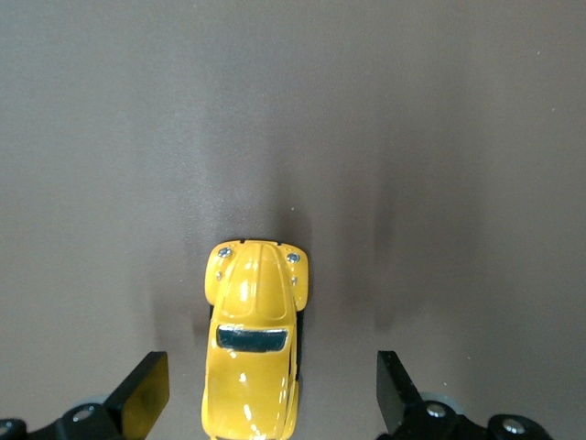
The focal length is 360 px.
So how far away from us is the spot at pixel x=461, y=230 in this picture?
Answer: That's 175 millimeters.
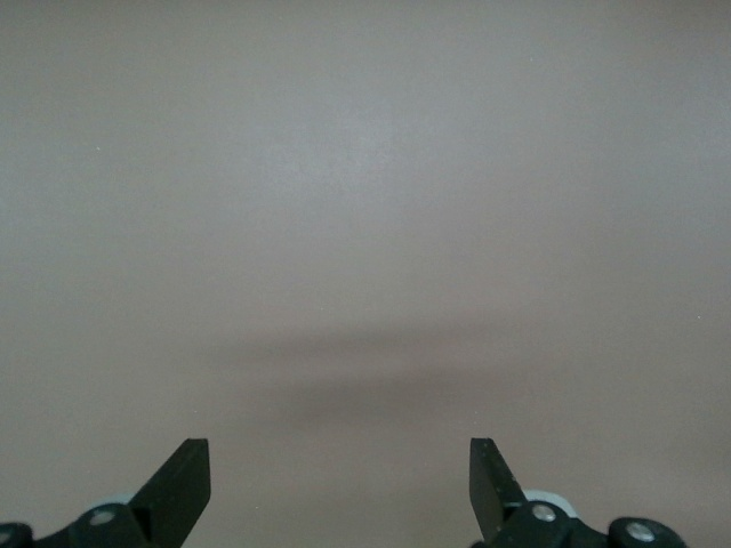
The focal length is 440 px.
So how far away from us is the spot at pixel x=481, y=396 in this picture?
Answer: That's 619 millimeters.
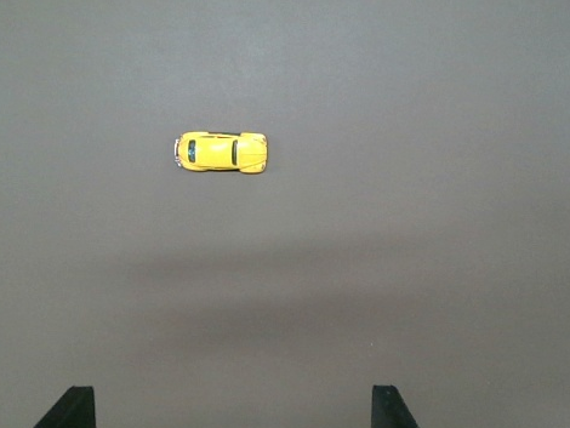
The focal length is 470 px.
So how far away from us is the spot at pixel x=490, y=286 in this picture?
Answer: That's 621 millimeters.
